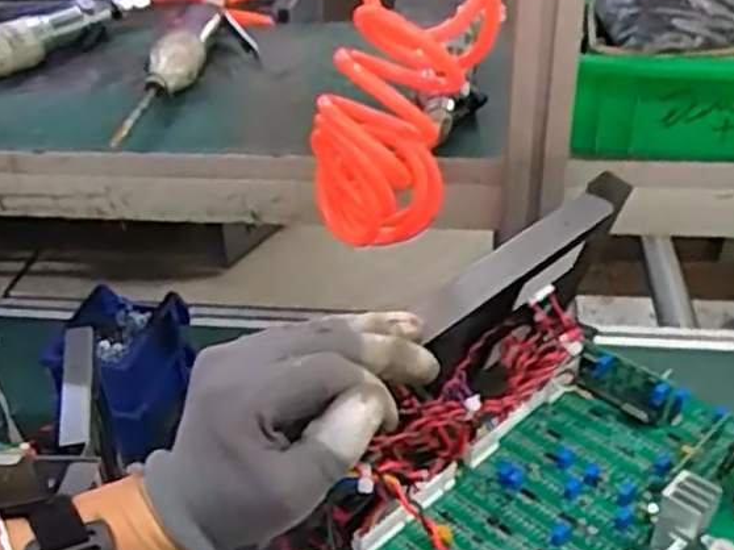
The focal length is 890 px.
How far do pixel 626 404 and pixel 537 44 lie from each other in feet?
0.755

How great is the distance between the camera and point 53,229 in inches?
51.08

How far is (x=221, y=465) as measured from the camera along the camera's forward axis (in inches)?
14.31

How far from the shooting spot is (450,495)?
1.617 ft

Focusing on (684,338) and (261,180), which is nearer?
(261,180)

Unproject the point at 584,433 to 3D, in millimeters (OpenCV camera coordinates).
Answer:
(129, 95, 535)

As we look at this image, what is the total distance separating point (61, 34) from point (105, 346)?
332 millimetres

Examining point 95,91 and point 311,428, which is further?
point 95,91

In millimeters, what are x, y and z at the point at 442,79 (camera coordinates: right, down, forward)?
(43, -111, 513)

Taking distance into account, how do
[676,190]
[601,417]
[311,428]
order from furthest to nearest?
[676,190] → [601,417] → [311,428]

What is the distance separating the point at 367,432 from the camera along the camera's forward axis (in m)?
0.365

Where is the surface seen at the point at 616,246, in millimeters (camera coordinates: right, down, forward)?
(499, -56, 1818)

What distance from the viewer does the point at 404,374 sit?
40.1 centimetres

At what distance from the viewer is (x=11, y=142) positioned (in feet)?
2.326

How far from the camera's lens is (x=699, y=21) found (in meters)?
0.612

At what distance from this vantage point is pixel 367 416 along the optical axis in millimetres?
364

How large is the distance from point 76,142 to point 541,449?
0.469m

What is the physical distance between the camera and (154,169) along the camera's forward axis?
69.5cm

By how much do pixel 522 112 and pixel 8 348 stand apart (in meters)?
0.868

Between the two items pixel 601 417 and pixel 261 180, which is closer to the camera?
pixel 601 417

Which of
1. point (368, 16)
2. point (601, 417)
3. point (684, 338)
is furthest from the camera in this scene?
point (684, 338)

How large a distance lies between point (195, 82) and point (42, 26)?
185 millimetres

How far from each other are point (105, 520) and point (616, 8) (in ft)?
1.612
